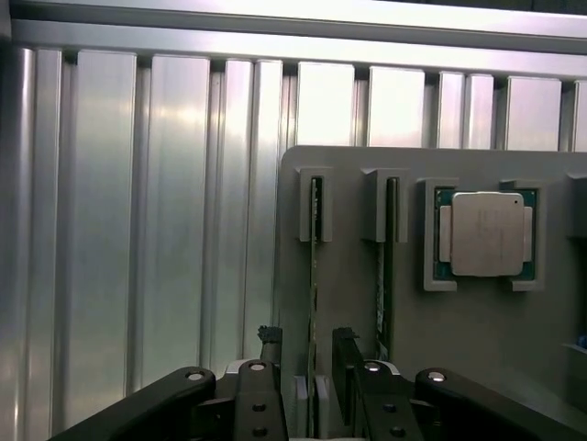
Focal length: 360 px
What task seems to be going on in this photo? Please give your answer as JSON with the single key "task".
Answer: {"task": "a gripper appears to be handling computer parts held upright in a grey holder"}
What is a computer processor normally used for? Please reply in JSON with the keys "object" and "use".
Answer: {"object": "computer processor", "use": "carrying out instructions and calculations in a computer"}
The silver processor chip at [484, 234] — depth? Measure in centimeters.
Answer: Depth: 18.3 centimetres.
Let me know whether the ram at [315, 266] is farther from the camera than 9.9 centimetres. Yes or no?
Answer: Yes.
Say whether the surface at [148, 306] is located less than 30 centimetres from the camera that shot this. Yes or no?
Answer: Yes.
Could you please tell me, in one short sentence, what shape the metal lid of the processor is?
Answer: It is roughly square with rounded corners.
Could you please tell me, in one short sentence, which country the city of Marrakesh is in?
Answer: Marrakesh is in Morocco.
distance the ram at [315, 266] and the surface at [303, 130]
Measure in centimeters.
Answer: approx 7.5 centimetres
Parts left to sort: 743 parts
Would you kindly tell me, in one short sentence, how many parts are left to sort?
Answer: There are 743 parts left to sort.
